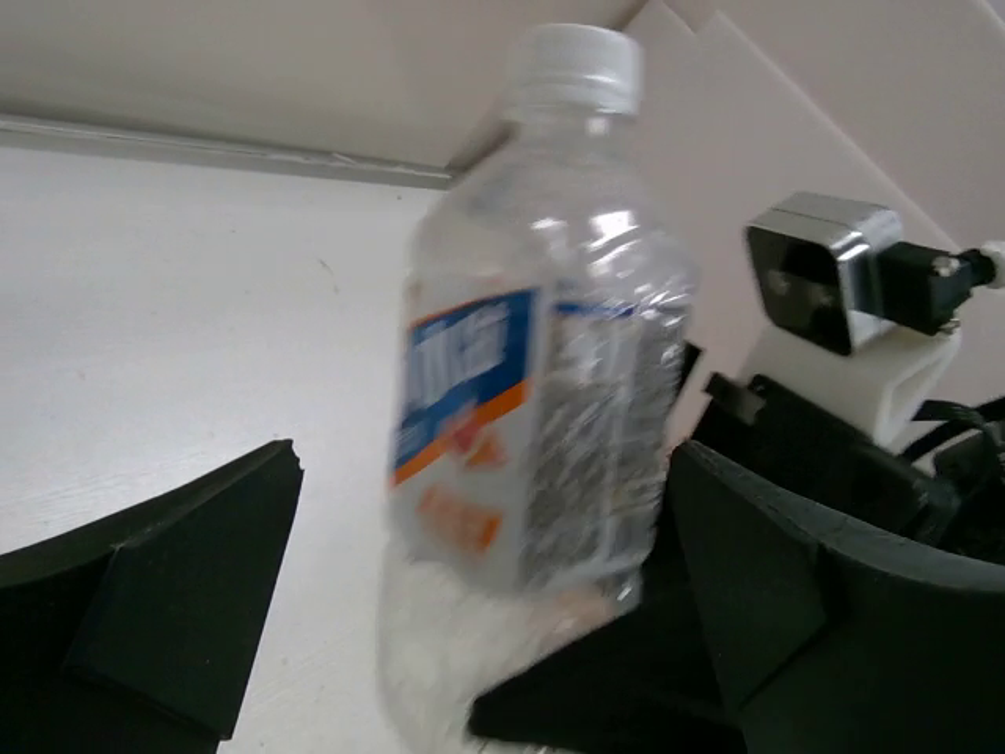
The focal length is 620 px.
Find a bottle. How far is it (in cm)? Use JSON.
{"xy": [550, 291], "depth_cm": 12.8}
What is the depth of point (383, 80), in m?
0.680
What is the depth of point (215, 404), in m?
0.492
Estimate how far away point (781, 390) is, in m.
0.198
